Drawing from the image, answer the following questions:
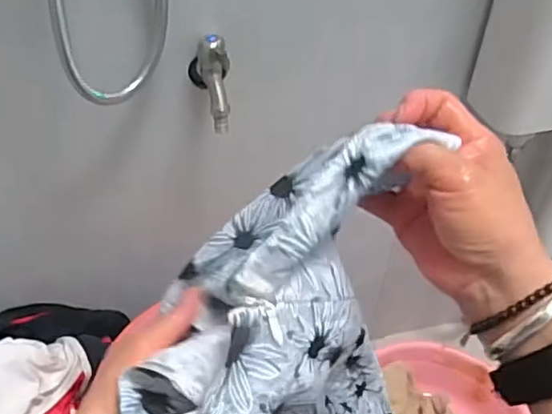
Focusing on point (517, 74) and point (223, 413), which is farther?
point (517, 74)

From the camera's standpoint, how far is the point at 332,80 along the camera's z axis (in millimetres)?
754

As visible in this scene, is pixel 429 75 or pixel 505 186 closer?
pixel 505 186

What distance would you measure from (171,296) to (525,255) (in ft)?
0.707

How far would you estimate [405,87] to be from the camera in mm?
763

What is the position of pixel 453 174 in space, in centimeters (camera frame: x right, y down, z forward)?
(8.7, -1.5, 31.4)

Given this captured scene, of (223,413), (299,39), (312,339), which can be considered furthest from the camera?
(299,39)

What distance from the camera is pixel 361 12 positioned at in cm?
71.9

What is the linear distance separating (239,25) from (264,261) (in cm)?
45.0

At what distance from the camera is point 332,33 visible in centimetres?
72.9

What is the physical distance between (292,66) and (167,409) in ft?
1.628

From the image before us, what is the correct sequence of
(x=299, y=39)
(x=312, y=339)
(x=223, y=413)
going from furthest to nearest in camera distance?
(x=299, y=39)
(x=312, y=339)
(x=223, y=413)

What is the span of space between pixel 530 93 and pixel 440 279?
52.7 cm

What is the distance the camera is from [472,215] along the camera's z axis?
313 millimetres

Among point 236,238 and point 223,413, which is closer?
point 223,413

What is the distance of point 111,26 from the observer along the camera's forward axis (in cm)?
62.2

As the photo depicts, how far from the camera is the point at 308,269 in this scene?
35.0 centimetres

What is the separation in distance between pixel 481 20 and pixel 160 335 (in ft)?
1.829

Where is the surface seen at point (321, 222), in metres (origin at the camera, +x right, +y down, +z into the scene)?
(0.023, 0.009, 0.323)

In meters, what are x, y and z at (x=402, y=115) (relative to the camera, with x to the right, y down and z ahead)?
(0.068, -0.049, 0.346)

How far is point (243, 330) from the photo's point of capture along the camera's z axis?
12.54 inches

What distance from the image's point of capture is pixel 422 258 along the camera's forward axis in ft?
1.136

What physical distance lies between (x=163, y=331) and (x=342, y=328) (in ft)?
0.372
